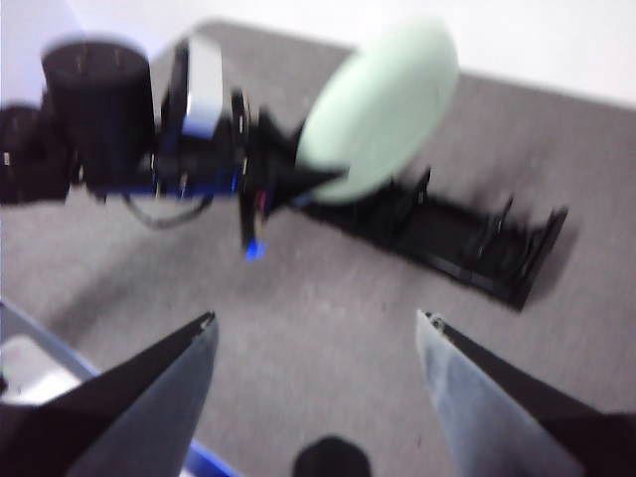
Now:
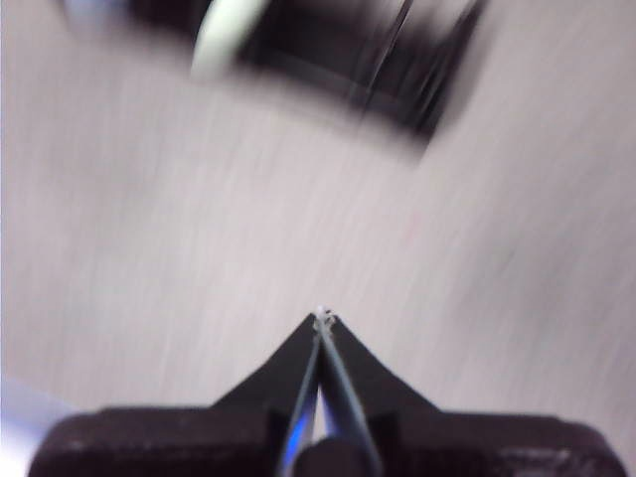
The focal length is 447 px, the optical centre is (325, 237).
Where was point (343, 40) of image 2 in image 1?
[461, 221]
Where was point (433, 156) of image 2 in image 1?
[531, 315]
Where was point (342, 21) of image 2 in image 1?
[462, 208]
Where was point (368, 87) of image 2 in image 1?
[478, 257]
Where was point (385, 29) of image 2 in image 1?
[495, 216]
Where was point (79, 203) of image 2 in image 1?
[261, 314]
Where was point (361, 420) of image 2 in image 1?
on the gripper
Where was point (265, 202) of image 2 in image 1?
[391, 332]
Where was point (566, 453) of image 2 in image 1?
on the gripper
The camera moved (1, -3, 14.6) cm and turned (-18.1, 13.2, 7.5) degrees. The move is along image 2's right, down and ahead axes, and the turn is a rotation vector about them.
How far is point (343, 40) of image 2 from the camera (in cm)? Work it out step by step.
In image 1: (461, 221)
Lens distortion: small
Without the rotation = (461, 221) rotated by (18.1, -13.2, -7.5) degrees = (346, 65)
Shift in y = 65 - 40 = 25 px
Pixels from centre = 65 - 237 = -172 px
Depth = (focal length * move down - pixels from centre * move ahead) / shift = (447 * (-3) - (-172) * 14.6) / 25 = (-1341 - (-2511.2)) / 25 = 1170.2 / 25 = 46.8 cm
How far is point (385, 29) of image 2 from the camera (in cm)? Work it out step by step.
In image 1: (495, 216)
Lens distortion: small
Without the rotation = (495, 216) rotated by (18.1, -13.2, -7.5) degrees = (379, 57)
Shift in y = 57 - 29 = 28 px
Pixels from centre = 57 - 237 = -180 px
Depth = (focal length * move down - pixels from centre * move ahead) / shift = (447 * (-3) - (-180) * 14.6) / 28 = (-1341 - (-2628)) / 28 = 1287 / 28 = 46.0 cm
